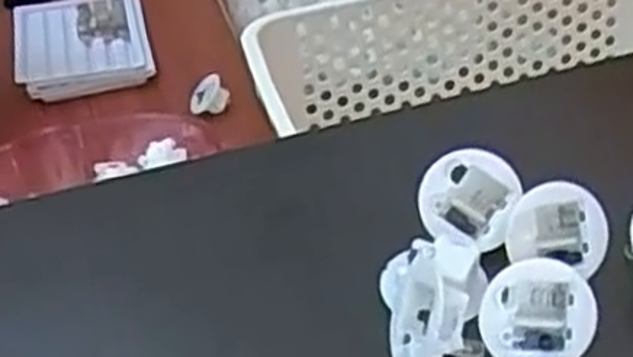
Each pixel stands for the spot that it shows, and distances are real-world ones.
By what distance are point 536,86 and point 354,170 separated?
7.9 centimetres

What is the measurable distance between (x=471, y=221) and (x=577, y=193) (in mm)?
36

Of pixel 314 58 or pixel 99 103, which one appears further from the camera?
pixel 99 103

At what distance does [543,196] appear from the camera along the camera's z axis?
304 mm

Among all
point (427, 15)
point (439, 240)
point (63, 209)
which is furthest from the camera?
point (427, 15)

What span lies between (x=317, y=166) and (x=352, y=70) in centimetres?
32.4

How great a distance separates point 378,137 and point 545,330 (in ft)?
0.429

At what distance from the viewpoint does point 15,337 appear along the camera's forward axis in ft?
1.344

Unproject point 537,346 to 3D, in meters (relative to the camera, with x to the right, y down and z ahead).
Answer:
(0.063, 0.048, 0.283)

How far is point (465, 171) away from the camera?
32.4 cm

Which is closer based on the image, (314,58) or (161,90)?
(314,58)

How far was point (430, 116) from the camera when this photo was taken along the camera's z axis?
394mm

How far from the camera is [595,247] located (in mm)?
309

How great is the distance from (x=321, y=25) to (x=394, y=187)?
0.886 ft

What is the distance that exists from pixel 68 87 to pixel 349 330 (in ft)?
1.475

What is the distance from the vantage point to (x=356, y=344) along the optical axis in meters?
0.460

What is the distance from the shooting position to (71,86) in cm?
82.6

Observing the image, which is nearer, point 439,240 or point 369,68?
point 439,240

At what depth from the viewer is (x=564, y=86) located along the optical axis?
39.8cm

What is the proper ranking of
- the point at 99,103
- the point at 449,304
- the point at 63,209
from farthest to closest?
the point at 99,103
the point at 63,209
the point at 449,304

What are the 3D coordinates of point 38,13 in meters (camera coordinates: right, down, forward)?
(-0.249, -0.148, 0.933)

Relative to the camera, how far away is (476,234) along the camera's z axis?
31.9 centimetres

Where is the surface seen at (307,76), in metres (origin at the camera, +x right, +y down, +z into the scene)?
(-0.006, -0.071, 0.703)
